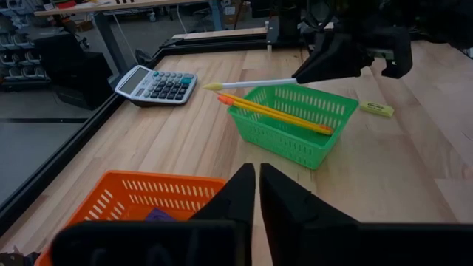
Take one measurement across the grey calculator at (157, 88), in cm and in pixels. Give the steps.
Real size ≈ 14.9 cm
Opposite edges: (118, 82), (190, 93)
Apparent size = sqrt((190 - 118)^2 + (93 - 82)^2) = 73 px
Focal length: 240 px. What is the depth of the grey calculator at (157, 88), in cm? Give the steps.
Distance = focal length * real size / apparent size = 240 * 14.9 / 73 = 49.0 cm
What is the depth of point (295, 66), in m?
0.553
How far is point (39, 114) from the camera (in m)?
2.318
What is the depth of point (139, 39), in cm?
327.3
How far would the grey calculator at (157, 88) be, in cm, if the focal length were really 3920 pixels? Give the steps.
Distance = focal length * real size / apparent size = 3920 * 14.9 / 73 = 800.1 cm
